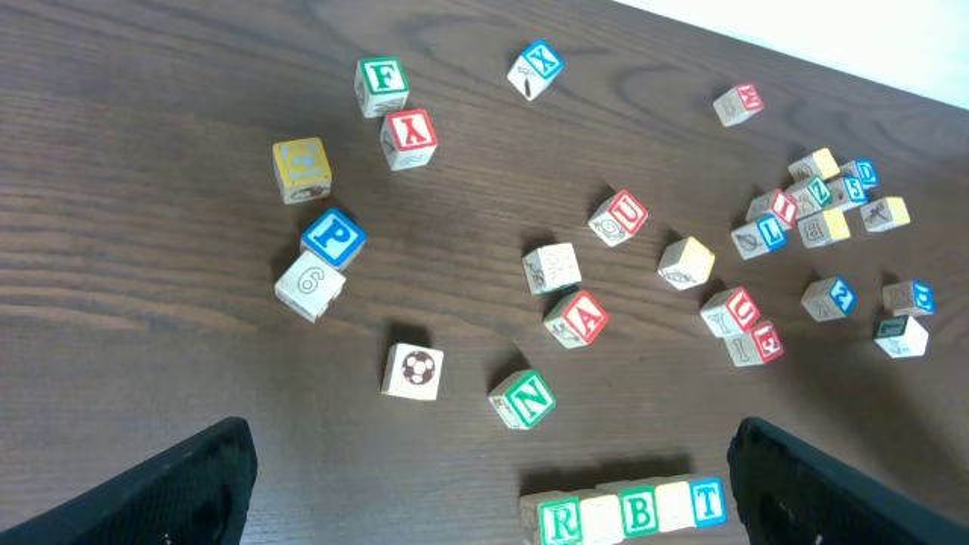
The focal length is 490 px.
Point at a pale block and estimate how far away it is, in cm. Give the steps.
Pixel: (685, 267)
Edges: (666, 247), (706, 280)
Apparent size = sqrt((706 - 666)**2 + (280 - 247)**2) = 52 px
Real size ~ 4.3 cm
Distance = focal length * real size / apparent size = 490 * 4.3 / 52 = 40.5 cm
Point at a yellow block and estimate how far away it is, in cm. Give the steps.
Pixel: (300, 161)
Edges: (277, 166), (326, 159)
Apparent size = sqrt((326 - 277)**2 + (166 - 159)**2) = 49 px
Real size ~ 3.0 cm
Distance = focal length * real size / apparent size = 490 * 3.0 / 49 = 30.0 cm
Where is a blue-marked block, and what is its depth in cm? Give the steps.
Pixel: (335, 239)
Edges: (314, 223), (355, 256)
Apparent size = sqrt((355 - 314)**2 + (256 - 223)**2) = 53 px
Real size ~ 3.3 cm
Distance = focal length * real size / apparent size = 490 * 3.3 / 53 = 30.5 cm
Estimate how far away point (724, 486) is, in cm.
39.9
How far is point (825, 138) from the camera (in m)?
0.578
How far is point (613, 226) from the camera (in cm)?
39.8
